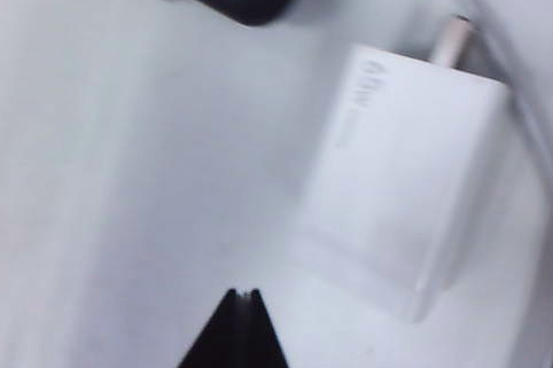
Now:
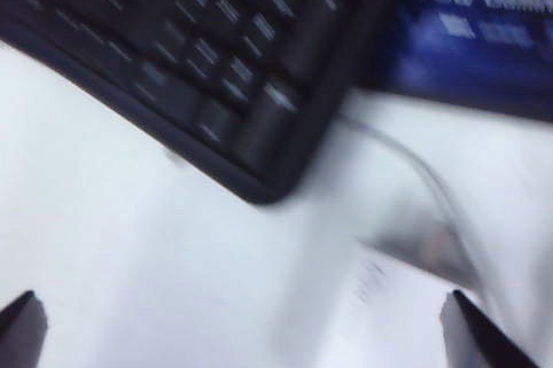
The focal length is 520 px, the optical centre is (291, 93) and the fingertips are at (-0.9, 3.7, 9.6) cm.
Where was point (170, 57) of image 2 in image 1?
out of view
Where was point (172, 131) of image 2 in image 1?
out of view
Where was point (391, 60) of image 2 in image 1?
out of view
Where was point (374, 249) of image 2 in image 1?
[373, 46]
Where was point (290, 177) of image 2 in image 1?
out of view
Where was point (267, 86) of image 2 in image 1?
out of view
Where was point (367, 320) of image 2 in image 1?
[367, 126]
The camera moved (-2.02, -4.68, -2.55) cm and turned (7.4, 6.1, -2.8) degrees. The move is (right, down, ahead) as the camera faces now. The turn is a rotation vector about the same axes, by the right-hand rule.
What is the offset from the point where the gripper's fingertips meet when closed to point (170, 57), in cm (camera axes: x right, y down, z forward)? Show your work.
In image 1: out of view, so can't triangulate
Depth by eye ≈ 22.3 cm
Right of the camera = (x - centre x) · depth / focal length = (170 - 291) · 22.3 / 520 = -5.2 cm
Down from the camera = (y - centre y) · depth / focal length = (57 - 93) · 22.3 / 520 = -1.5 cm
From the fingertips = (right, down, depth) - fingertips = (-5.2, -1.5, 22.3) - (-0.9, 3.7, 9.6) = (-4.3, -5.2, 12.7) cm
Between the fingers? no
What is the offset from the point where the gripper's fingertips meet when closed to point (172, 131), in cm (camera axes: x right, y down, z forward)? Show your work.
In image 1: out of view, so can't triangulate
Depth by eye ≈ 21.9 cm
Right of the camera = (x - centre x) · depth / focal length = (172 - 291) · 21.9 / 520 = -5.0 cm
Down from the camera = (y - centre y) · depth / focal length = (131 - 93) · 21.9 / 520 = 1.6 cm
From the fingertips = (right, down, depth) - fingertips = (-5.0, 1.6, 21.9) - (-0.9, 3.7, 9.6) = (-4.1, -2.1, 12.3) cm
Between the fingers? no
